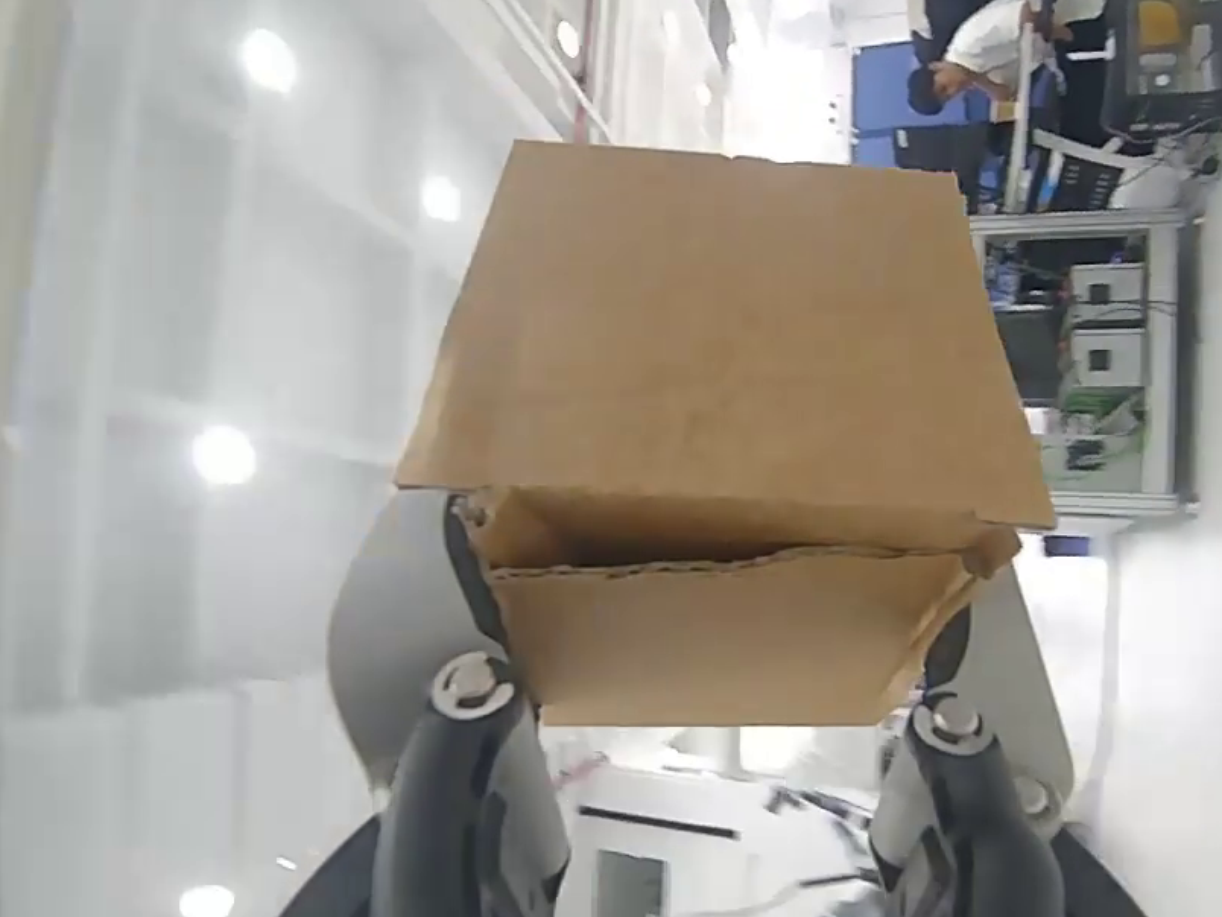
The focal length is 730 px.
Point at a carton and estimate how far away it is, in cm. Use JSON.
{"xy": [715, 443], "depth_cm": 9.0}
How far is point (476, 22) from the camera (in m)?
5.866
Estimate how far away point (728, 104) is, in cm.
763.7
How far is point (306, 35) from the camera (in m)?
4.850
